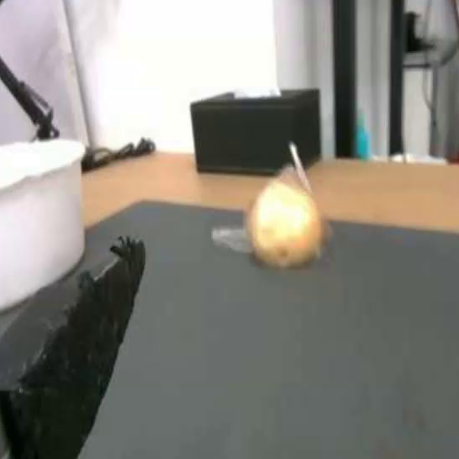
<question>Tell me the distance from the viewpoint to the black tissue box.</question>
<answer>Around 0.685 metres.</answer>
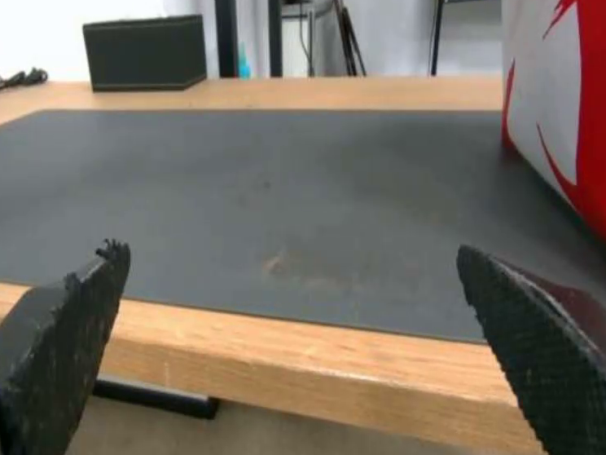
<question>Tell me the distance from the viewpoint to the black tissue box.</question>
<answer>Around 0.735 metres.</answer>
